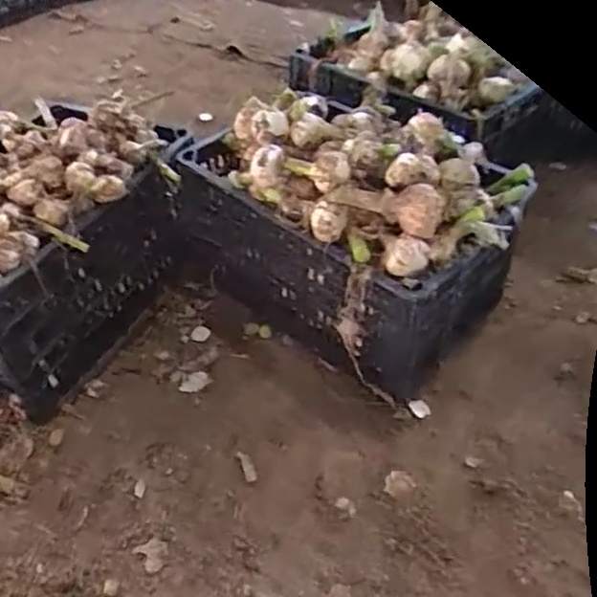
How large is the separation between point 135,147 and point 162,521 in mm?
518

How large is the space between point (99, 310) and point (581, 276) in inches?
31.67

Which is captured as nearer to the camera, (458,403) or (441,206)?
(441,206)

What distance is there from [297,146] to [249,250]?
0.178 meters

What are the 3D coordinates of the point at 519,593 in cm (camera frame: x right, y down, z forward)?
(23.7, 31.7, 61.7)

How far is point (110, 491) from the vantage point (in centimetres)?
71.5

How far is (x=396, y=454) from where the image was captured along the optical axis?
73.9cm

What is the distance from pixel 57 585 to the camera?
25.42 inches

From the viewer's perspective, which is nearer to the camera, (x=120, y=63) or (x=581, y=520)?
(x=581, y=520)

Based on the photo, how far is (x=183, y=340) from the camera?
91.4cm

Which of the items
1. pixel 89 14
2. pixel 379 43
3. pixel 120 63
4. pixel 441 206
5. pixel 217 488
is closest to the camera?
pixel 441 206

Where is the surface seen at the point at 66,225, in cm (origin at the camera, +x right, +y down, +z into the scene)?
(-29.5, -9.3, 73.0)

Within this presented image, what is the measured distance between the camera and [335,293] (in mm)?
788

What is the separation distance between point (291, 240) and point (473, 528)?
1.371 ft

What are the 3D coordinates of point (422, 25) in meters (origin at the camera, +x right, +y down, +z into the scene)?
(0.239, -0.527, 1.107)

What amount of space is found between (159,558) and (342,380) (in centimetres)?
32.5

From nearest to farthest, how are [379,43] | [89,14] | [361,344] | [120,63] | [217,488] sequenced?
1. [217,488]
2. [361,344]
3. [379,43]
4. [120,63]
5. [89,14]

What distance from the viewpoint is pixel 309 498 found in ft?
2.323

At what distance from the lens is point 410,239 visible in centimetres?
65.7

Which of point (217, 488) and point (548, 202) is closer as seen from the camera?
point (217, 488)

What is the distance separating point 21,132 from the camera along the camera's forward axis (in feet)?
2.899

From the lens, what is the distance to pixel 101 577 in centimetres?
65.1

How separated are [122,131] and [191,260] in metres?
0.225
